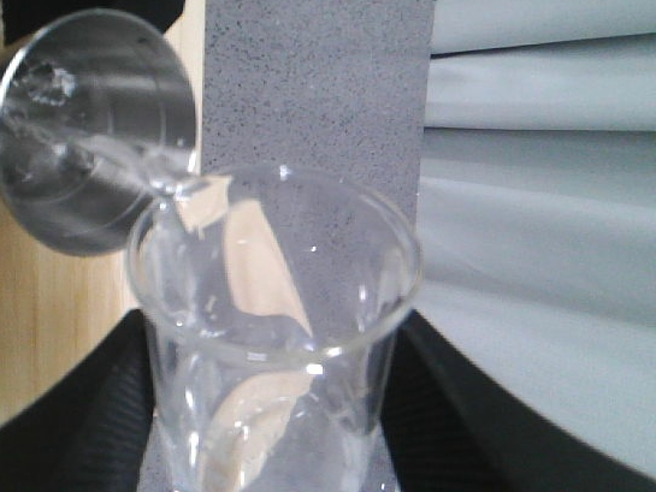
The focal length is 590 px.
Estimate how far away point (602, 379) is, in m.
0.51
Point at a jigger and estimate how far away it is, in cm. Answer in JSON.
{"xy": [58, 122], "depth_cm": 12.9}
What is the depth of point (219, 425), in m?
0.11
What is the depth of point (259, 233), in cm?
12.1
